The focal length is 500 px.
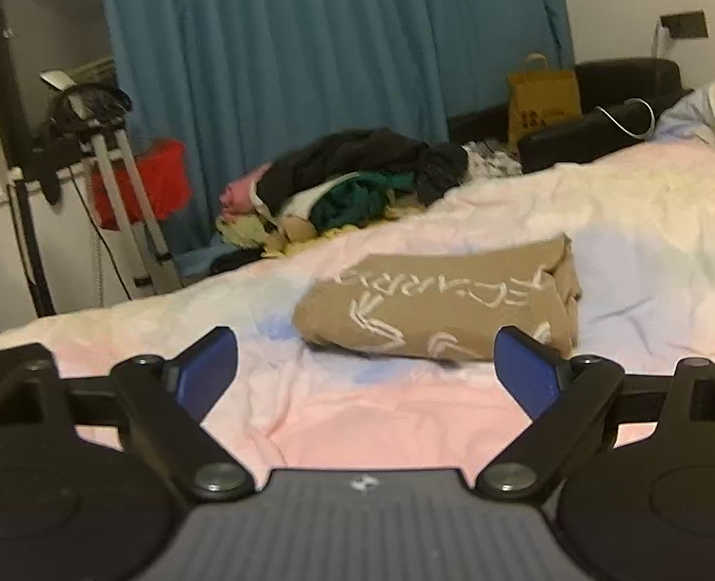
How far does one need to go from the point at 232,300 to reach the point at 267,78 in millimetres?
1184

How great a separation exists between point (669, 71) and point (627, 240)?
49.07 inches

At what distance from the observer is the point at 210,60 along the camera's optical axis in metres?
1.502

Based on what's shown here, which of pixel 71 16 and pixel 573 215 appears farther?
pixel 71 16

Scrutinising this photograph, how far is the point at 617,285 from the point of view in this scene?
1.532ft

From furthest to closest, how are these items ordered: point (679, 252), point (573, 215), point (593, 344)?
point (573, 215), point (679, 252), point (593, 344)

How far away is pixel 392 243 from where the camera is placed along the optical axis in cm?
69.6

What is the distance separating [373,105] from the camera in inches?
66.41

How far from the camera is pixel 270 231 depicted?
1445 millimetres

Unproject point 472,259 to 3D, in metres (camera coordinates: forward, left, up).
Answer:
(0.530, -0.125, 0.033)

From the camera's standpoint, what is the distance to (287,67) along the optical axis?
1.584 m

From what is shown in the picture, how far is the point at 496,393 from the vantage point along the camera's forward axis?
1.250 ft

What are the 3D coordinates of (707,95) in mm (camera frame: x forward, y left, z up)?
(804, -754, 388)

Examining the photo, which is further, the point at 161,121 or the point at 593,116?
the point at 161,121

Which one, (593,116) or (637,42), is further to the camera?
(637,42)

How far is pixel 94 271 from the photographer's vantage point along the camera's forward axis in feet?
5.618

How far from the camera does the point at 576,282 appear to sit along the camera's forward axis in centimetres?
48.1

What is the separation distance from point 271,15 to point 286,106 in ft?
1.087

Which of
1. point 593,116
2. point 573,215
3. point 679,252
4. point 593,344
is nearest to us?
point 593,344

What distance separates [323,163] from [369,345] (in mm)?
959

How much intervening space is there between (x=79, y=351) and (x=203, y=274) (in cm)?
87.2

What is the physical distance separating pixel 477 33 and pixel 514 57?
19.3 cm

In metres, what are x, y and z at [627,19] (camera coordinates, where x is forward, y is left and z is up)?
(1.425, -1.008, 0.963)
